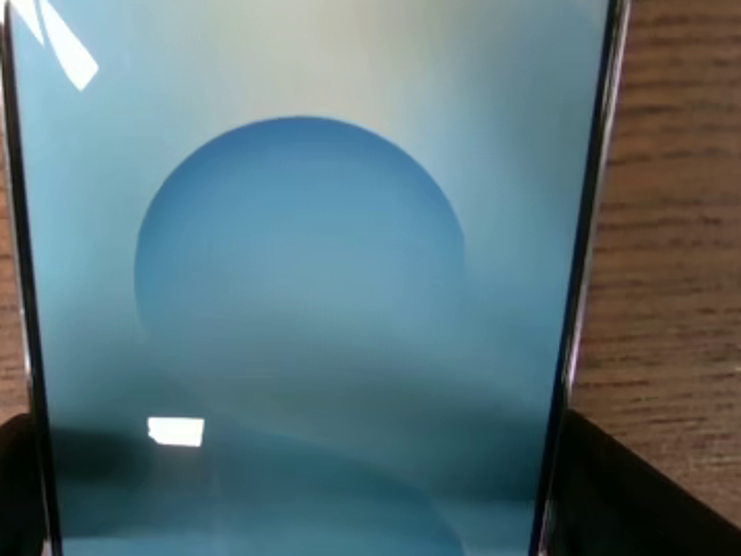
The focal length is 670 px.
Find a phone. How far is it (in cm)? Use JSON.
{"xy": [306, 48], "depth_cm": 7.4}
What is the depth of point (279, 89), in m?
0.075
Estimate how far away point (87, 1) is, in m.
0.073
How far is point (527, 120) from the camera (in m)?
0.077
